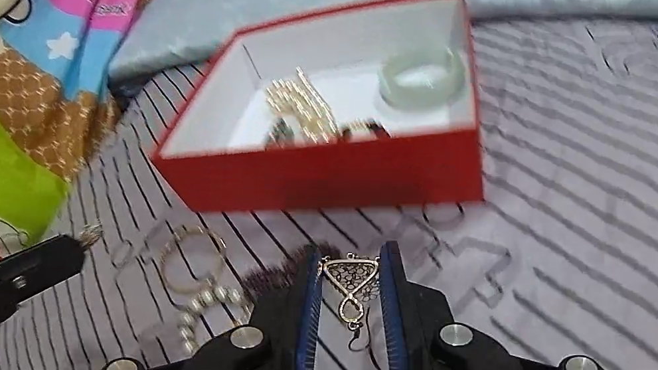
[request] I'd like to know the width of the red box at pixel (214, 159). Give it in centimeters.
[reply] approx. 24.8 cm
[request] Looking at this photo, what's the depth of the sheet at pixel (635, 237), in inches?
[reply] approx. 7.6 in
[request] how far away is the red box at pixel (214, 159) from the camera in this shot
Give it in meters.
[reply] approx. 0.262 m
